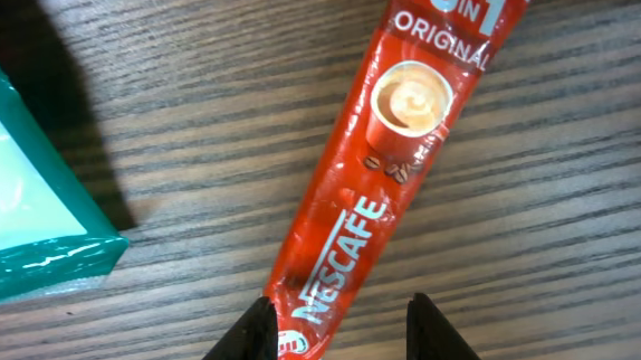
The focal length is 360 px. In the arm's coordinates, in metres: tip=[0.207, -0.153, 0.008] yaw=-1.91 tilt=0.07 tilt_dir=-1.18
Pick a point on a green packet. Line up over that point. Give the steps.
Green packet: at (56, 246)
Going straight down, the gripper lands at: (339, 307)
Error right in the image ≈ -0.076 m
Error up in the image ≈ 0.016 m
Image right, in the arm's axes = (cos(yaw), sin(yaw)) = (cos(-1.91), sin(-1.91)) = (-0.333, -0.943)
Image up, in the arm's axes = (-sin(yaw), cos(yaw)) = (0.943, -0.333)
Move = error right × image right + error up × image up = -0.076 × (-0.333, -0.943) + 0.016 × (0.943, -0.333) = (0.040, 0.066) m
New position = tip + move = (0.207, -0.153) + (0.040, 0.066) = (0.247, -0.087) m
Length of the move = √(0.040² + 0.066²) = 0.077 m
Already lined up (within 0.02 m)? 0.077 ≥ 0.02, so no
